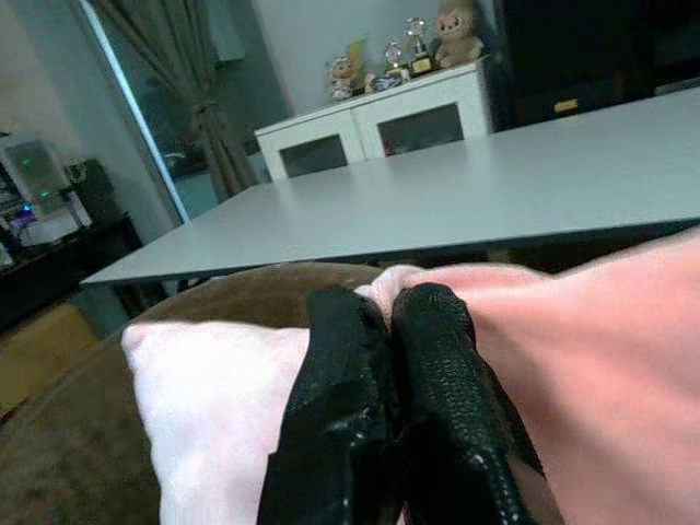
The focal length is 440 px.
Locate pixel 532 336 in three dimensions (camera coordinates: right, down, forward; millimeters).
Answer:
(39, 17, 95)

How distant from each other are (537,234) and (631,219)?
0.103 meters

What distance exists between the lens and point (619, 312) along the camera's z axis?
0.296 feet

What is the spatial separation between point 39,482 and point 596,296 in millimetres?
783

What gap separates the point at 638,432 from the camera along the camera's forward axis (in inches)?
3.30

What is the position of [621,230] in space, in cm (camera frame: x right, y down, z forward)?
(31.4, -3.3, 51.2)

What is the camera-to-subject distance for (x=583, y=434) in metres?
0.088

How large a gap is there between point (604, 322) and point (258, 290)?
60.0cm

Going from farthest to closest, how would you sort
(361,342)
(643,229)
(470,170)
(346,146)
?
(346,146) > (470,170) > (643,229) > (361,342)

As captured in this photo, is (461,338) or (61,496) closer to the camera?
(461,338)

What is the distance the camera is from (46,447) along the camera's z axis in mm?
637

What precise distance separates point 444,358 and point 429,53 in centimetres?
153.6

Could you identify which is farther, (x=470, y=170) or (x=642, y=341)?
(x=470, y=170)

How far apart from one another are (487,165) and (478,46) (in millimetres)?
635

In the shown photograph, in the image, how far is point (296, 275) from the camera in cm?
64.9

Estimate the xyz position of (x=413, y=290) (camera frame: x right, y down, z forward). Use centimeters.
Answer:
(1.3, 0.7, 9.3)

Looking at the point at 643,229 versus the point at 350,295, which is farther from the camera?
the point at 643,229

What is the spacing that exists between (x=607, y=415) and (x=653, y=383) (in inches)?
0.41

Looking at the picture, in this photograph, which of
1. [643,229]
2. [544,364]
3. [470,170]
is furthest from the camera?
[470,170]

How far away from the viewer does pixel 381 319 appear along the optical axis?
0.086m

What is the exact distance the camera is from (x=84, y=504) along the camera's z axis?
64.2 centimetres

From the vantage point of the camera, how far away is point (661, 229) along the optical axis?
19.46 inches

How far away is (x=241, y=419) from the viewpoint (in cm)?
13.0
